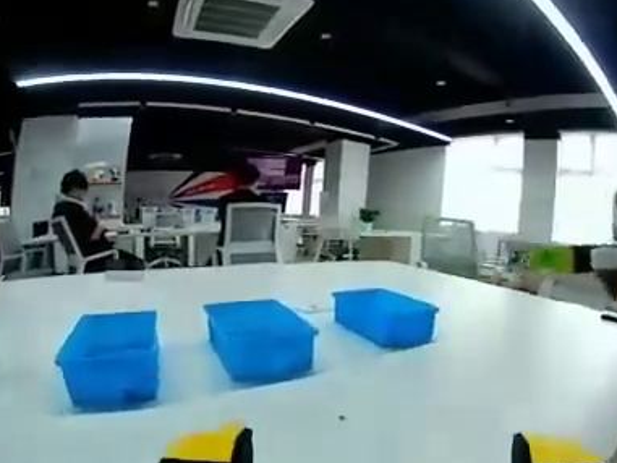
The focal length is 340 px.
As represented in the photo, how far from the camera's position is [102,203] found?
3.405 m

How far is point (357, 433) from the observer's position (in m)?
0.270

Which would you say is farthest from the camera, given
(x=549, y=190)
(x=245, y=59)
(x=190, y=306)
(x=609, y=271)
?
(x=549, y=190)

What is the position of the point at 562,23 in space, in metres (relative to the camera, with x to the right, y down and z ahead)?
(1.653, -1.597, 1.588)

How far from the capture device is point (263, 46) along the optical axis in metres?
2.701

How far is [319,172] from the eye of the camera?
546.3 centimetres

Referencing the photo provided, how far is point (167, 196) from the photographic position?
16.570ft

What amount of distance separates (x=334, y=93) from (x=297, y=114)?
1.080m

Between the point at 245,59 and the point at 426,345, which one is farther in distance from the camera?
the point at 245,59

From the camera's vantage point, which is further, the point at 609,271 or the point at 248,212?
the point at 248,212

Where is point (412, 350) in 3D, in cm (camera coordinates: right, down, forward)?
(15.2, 17.7, 46.9)

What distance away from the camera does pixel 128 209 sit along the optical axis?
15.873 feet

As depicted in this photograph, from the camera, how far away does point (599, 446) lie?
0.186 metres

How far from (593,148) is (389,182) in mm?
3238

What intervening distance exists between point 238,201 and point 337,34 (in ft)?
5.532

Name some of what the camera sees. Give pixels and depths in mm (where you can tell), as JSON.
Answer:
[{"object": "seated person", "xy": [76, 220]}, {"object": "white desk", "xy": [366, 428], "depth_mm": 278}]

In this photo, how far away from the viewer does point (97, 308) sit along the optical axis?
60.8 centimetres

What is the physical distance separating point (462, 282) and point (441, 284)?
10.0 centimetres
